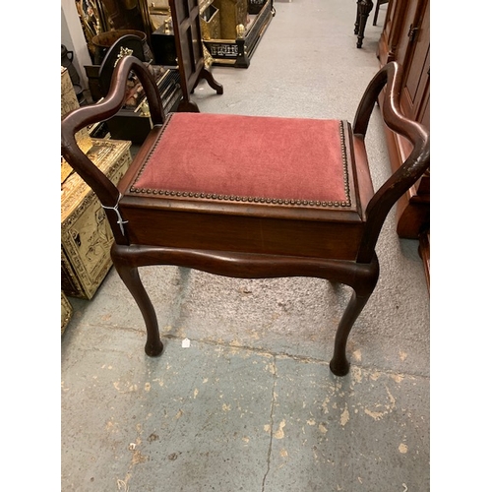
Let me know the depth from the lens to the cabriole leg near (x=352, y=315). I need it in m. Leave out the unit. 1.225
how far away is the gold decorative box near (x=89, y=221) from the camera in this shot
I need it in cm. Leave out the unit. 149.3
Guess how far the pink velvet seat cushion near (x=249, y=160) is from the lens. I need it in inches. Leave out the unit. 44.0
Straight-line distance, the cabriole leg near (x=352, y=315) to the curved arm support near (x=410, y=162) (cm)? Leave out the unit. 40.3
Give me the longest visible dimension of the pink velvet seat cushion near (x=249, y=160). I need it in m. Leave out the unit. 0.393
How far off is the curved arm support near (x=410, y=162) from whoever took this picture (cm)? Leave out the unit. 94.6
